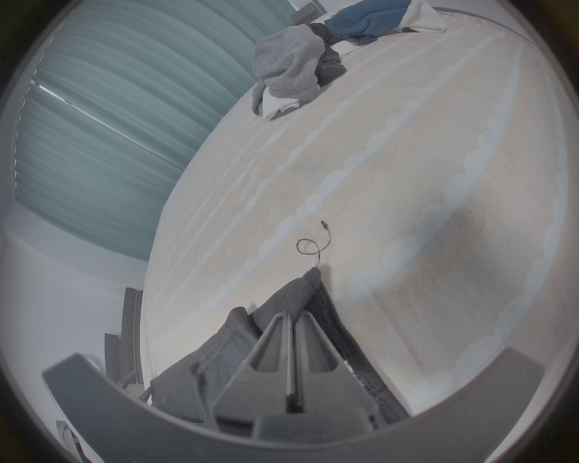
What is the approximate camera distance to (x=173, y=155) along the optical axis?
3.681 ft

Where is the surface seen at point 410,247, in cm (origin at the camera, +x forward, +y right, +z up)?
(7.9, 7.2, -0.9)

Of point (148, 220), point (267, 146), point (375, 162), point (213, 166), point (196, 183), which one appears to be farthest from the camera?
point (148, 220)

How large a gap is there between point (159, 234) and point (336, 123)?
1.04 metres

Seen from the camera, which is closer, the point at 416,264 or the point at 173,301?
the point at 416,264

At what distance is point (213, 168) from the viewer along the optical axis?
0.39m

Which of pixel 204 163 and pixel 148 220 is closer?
pixel 204 163

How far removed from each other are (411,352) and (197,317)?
0.835ft

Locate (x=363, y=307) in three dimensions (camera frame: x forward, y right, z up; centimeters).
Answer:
(8.4, 4.5, -4.5)

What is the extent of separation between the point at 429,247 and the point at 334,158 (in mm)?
109

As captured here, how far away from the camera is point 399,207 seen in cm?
8.9

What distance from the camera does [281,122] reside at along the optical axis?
23.6cm

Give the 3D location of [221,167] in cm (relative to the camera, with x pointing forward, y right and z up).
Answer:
(34.6, -16.6, 15.7)

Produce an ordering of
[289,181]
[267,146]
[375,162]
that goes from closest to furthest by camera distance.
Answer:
[375,162], [289,181], [267,146]

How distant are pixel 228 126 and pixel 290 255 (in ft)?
2.24

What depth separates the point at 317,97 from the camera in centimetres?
19.9

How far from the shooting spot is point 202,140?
3.746 feet

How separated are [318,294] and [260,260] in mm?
72

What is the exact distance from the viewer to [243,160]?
269 millimetres

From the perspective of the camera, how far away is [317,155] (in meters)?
0.15

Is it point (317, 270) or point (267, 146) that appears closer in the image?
point (317, 270)

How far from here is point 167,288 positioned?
33.5 centimetres

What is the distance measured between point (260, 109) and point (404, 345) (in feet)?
1.46
